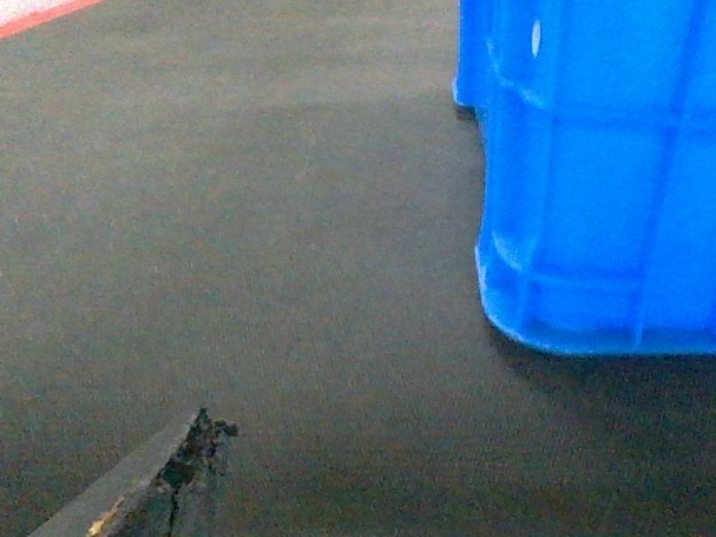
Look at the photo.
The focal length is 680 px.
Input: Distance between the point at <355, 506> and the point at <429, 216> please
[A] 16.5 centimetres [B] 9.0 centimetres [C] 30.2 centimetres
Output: A
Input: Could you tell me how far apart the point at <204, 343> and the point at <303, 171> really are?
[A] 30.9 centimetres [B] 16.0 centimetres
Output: B
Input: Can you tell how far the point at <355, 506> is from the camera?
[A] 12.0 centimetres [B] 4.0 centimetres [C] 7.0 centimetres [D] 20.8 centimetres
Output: D
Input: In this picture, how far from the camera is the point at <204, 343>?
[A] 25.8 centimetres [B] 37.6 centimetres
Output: A
